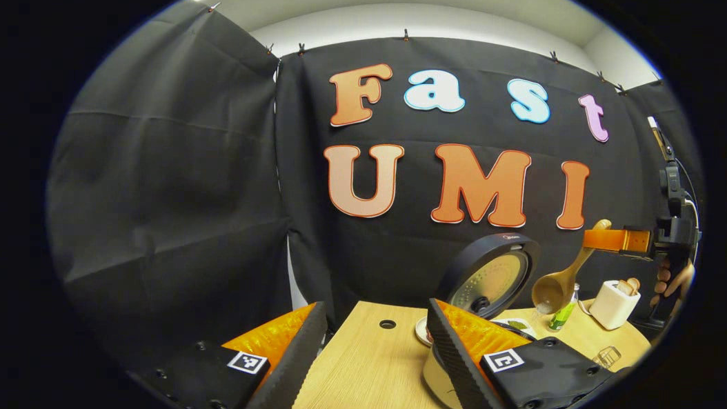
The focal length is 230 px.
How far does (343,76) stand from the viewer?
822 millimetres

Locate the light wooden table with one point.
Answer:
[358, 387]

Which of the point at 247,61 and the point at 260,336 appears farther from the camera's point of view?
the point at 247,61

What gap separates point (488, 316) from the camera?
0.37 metres

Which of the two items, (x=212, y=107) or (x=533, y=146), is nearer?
(x=212, y=107)

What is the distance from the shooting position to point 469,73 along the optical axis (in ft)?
2.20

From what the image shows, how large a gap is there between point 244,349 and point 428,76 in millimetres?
981

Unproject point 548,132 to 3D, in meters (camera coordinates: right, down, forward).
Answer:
(0.717, -0.329, 0.590)

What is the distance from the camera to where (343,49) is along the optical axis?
32.14 inches

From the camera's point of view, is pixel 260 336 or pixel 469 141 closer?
pixel 260 336

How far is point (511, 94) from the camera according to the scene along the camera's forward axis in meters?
0.62

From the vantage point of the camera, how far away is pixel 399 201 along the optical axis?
792mm

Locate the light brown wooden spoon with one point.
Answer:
[561, 283]

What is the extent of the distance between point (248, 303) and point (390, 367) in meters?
0.58

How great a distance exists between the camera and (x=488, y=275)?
333 millimetres

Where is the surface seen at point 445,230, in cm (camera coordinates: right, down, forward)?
(29.5, 10.3, 74.6)

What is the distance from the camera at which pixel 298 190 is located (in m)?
0.94

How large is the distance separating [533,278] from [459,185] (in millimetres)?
538

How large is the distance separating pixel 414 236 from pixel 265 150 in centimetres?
73.1
